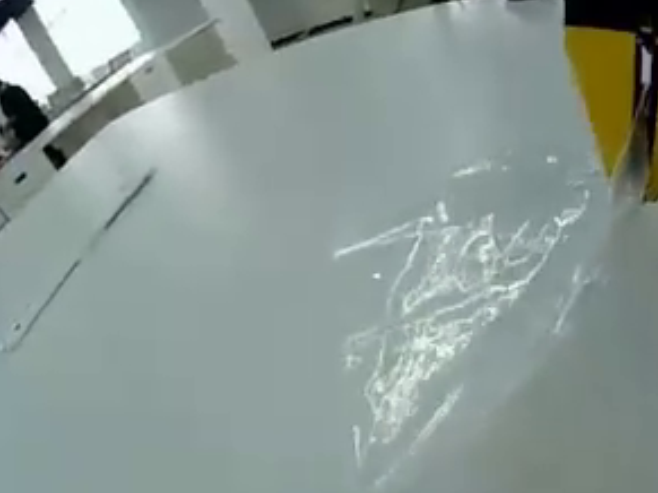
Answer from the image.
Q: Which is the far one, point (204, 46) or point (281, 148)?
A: point (204, 46)
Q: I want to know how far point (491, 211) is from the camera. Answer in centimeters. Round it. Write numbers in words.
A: twenty-seven centimetres
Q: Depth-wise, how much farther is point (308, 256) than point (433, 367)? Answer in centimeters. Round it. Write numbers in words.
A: ten centimetres
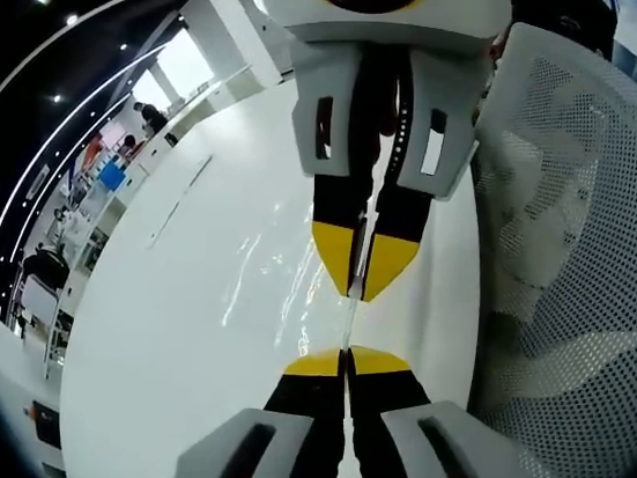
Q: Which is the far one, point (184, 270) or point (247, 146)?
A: point (247, 146)
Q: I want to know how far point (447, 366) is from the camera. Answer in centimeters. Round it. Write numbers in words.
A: fourteen centimetres
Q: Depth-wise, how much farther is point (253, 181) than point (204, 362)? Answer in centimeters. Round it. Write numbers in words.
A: seventeen centimetres
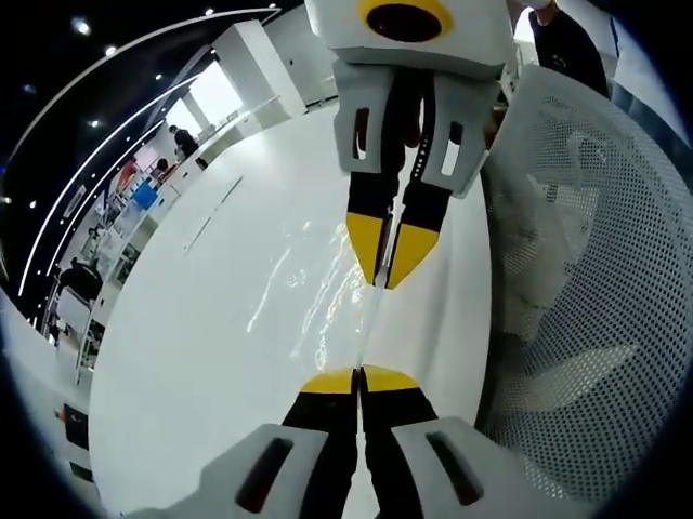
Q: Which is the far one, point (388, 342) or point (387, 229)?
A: point (388, 342)
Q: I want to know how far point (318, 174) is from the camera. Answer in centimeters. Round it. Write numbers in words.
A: forty-one centimetres
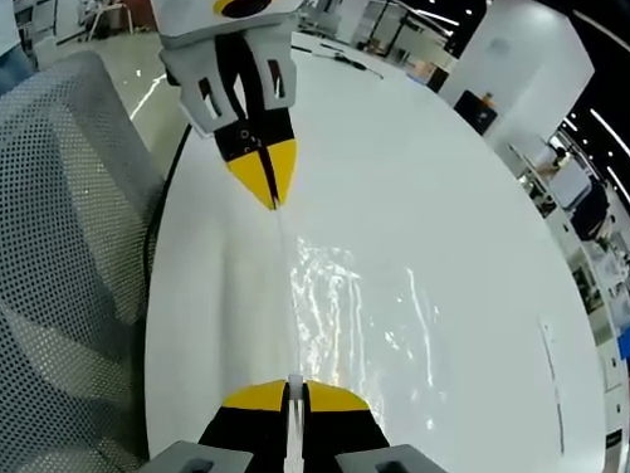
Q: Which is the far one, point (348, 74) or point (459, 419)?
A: point (348, 74)
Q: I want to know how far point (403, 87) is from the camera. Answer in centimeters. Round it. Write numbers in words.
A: ninety-seven centimetres
